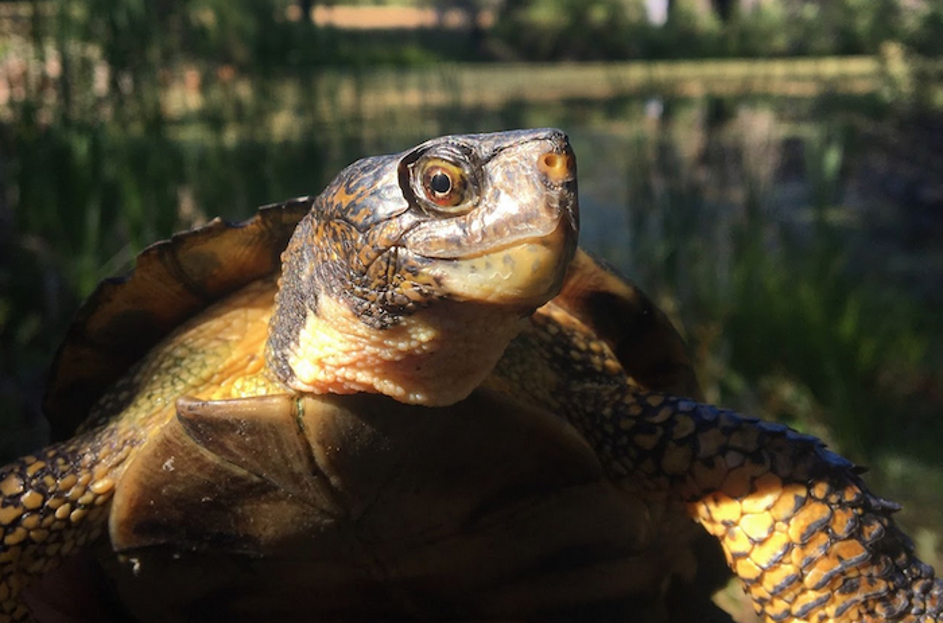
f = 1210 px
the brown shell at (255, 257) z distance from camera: 22.5 cm
